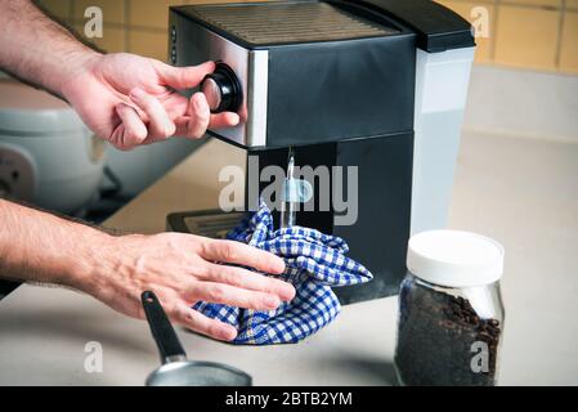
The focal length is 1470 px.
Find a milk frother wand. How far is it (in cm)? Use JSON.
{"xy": [289, 195], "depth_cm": 163.0}
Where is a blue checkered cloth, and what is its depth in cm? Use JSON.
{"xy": [301, 272], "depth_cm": 158.3}
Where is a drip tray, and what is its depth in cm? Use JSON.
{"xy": [204, 223], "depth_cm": 177.2}
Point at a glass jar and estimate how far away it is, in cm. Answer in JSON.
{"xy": [451, 310], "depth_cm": 141.9}
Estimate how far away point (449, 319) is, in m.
1.421
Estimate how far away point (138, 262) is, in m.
1.564
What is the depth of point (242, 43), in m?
1.515
